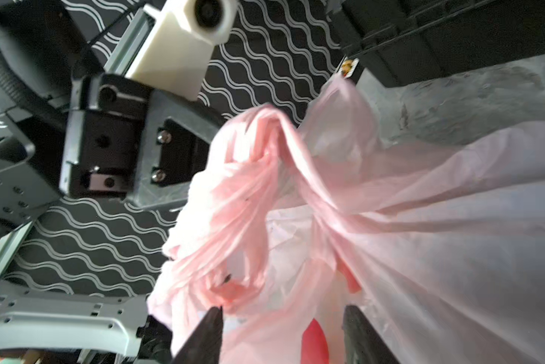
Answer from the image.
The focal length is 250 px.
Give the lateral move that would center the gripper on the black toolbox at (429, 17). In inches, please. Right: 6in.
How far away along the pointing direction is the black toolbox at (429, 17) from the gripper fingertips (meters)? 0.27m.
